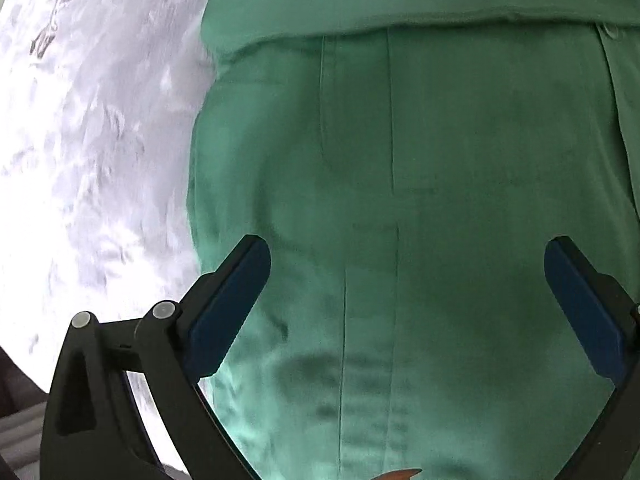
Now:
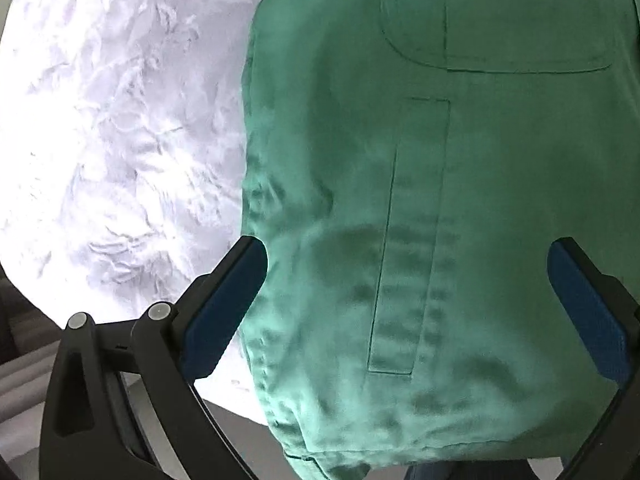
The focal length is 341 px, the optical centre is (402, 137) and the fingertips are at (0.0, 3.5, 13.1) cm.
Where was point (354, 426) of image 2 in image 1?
out of view
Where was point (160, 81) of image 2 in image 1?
[114, 192]
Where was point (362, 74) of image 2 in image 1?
[304, 201]
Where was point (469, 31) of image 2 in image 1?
[419, 143]
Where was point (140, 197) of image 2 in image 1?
[111, 299]
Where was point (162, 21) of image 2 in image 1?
[112, 124]
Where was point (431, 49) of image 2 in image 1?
[376, 169]
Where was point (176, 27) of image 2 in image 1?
[124, 133]
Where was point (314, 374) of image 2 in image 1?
[290, 477]
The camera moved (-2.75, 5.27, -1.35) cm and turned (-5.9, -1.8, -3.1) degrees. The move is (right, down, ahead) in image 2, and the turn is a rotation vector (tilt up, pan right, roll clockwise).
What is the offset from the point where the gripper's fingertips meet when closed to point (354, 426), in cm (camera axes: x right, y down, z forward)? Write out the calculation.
In image 1: out of view, so can't triangulate
Depth: about 16.5 cm
Right of the camera: about -3.3 cm
Down from the camera: about 19.5 cm
From the fingertips = (right, down, depth) - fingertips = (-3.3, 19.5, 16.5) - (0.0, 3.5, 13.1) = (-3.3, 16.0, 3.4) cm
Is that point where the fingertips would close? no
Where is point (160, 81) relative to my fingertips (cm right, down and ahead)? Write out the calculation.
In image 1: (114, 192)
Lens distortion: too large to triangulate
Depth: about 21.1 cm
Right of the camera: about -18.7 cm
Down from the camera: about -4.3 cm
From the fingertips = (right, down, depth) - fingertips = (-18.7, -4.3, 21.1) - (0.0, 3.5, 13.1) = (-18.7, -7.8, 8.0) cm
Is that point where the fingertips would close? no
